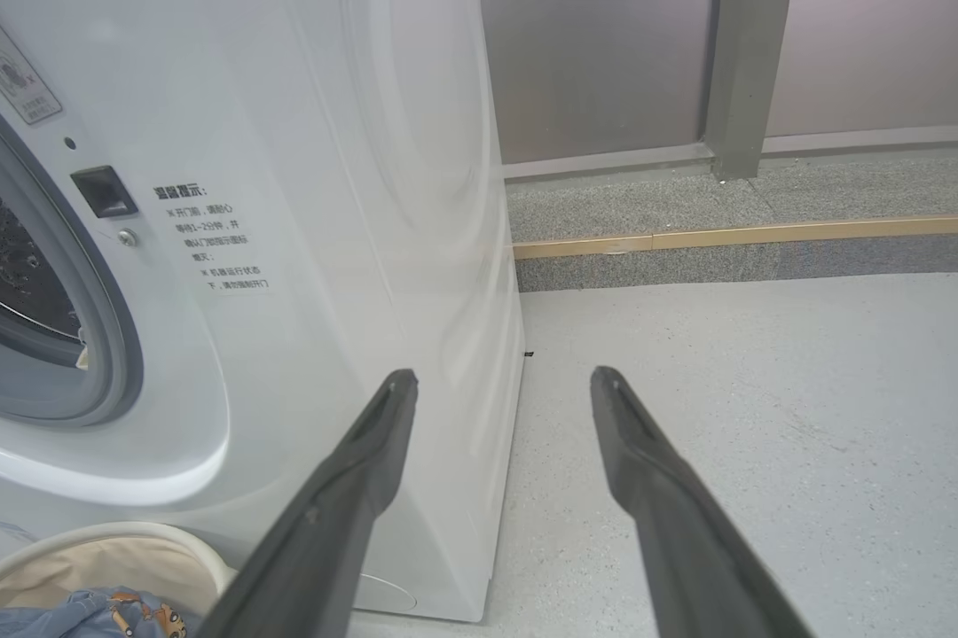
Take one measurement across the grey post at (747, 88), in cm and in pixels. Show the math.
True size ≈ 12.5 cm
Endpoints: (711, 85), (772, 91)
Size in the image = sqrt((772 - 711)^2 + (91 - 85)^2) = 61 px
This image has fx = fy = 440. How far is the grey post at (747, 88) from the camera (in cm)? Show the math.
Depth = focal length * true size / size in the image = 440 * 12.5 / 61 = 90.2 cm
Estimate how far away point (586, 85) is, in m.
0.993
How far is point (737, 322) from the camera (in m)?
0.783
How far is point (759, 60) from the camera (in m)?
0.842
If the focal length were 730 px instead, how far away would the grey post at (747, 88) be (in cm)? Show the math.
Depth = focal length * true size / size in the image = 730 * 12.5 / 61 = 149.6 cm
